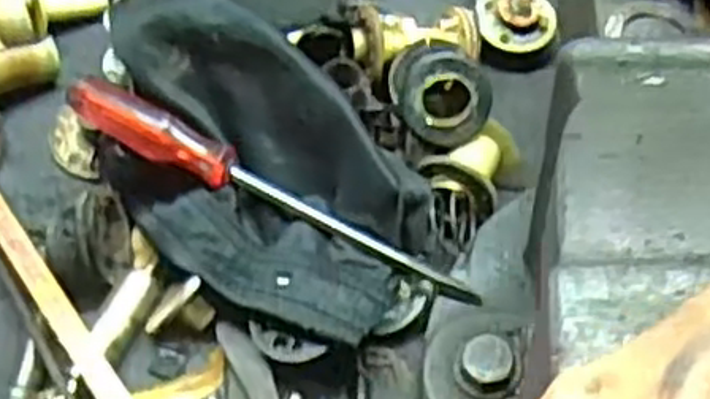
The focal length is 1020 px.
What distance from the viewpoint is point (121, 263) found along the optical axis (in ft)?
1.796

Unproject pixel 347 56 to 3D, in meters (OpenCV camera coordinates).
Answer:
(-0.004, -0.080, 0.566)

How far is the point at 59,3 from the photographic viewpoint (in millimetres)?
611

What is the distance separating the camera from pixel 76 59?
602mm

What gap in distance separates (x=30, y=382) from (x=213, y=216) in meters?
0.119

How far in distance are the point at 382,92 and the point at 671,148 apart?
29.9 cm

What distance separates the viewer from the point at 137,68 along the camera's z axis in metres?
0.522

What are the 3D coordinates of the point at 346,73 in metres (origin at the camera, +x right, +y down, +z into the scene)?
(-0.005, -0.069, 0.559)

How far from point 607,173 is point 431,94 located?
10.48 inches

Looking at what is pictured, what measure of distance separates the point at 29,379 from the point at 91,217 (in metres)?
0.084

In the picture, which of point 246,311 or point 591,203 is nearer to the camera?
point 591,203

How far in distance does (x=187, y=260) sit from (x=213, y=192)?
3.7cm

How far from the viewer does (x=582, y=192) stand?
261 millimetres

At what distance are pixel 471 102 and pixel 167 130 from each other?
0.156m

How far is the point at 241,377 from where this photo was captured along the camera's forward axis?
0.503 metres

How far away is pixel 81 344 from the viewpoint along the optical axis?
50.0 cm

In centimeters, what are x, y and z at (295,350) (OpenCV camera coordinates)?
(-2.8, 7.1, 48.5)

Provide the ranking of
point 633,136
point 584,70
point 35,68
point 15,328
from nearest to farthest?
1. point 633,136
2. point 584,70
3. point 15,328
4. point 35,68

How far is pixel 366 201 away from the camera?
0.502 meters

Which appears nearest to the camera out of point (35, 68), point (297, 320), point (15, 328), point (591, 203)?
point (591, 203)

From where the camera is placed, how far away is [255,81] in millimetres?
516

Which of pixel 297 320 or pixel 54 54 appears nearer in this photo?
pixel 297 320
